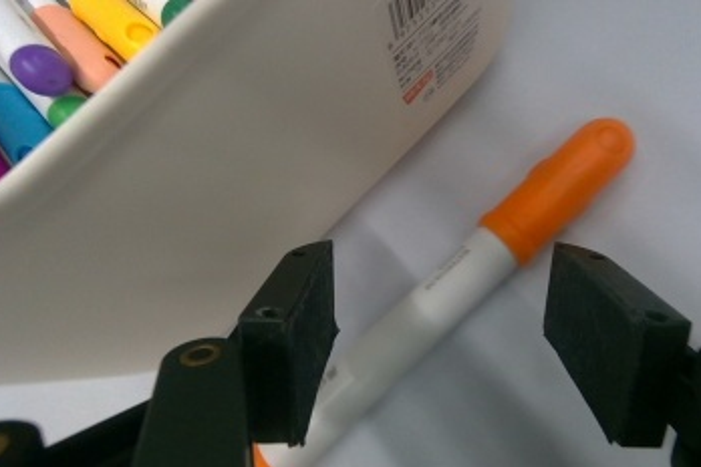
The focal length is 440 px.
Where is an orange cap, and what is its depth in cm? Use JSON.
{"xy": [563, 184], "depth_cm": 11.6}
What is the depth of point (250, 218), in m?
0.09
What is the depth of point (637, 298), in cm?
7.1
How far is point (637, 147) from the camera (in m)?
0.13
